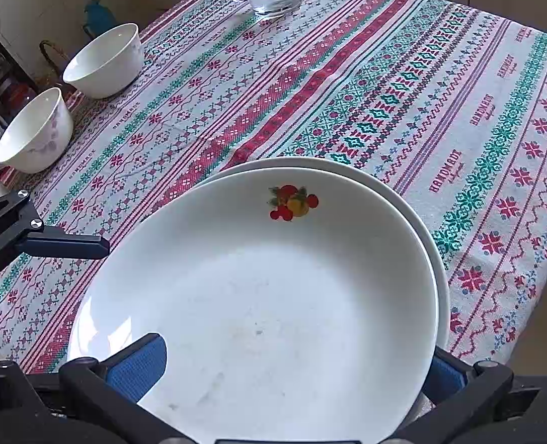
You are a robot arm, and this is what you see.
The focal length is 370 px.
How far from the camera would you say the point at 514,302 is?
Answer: 175 millimetres
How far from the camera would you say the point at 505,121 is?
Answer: 237 millimetres
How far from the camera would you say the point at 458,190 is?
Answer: 222 millimetres
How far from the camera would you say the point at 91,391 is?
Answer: 73 millimetres
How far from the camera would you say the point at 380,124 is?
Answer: 269 millimetres
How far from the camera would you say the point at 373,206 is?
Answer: 159 millimetres
